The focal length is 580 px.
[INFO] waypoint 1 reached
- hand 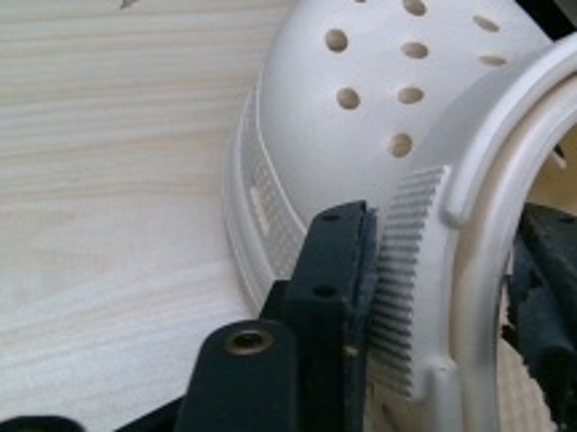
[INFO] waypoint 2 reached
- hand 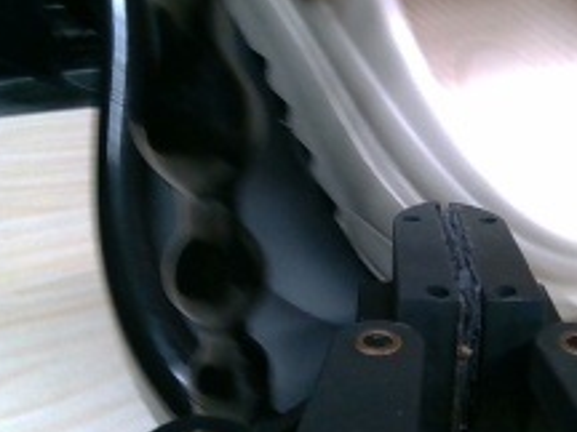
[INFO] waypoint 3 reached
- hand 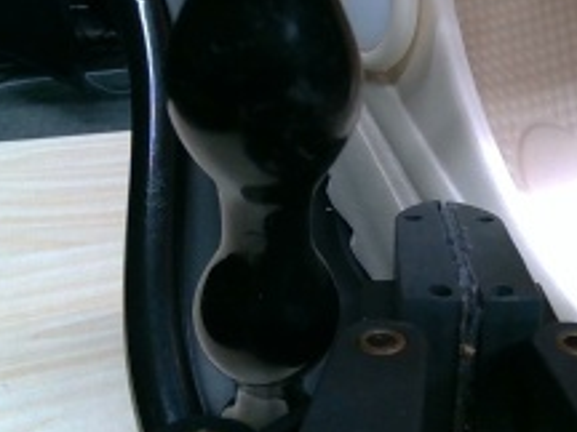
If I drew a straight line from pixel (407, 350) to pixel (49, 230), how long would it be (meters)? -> 0.320
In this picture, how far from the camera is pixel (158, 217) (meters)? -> 0.136
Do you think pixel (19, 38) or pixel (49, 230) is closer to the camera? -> pixel (49, 230)
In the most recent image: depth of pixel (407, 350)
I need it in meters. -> 0.068
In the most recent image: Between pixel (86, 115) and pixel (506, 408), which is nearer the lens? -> pixel (506, 408)
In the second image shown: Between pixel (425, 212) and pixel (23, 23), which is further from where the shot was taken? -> pixel (23, 23)
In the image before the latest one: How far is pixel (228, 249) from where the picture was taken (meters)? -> 0.097
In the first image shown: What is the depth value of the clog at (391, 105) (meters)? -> 0.145
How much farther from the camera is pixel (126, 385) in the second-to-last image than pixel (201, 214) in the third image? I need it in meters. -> 0.122
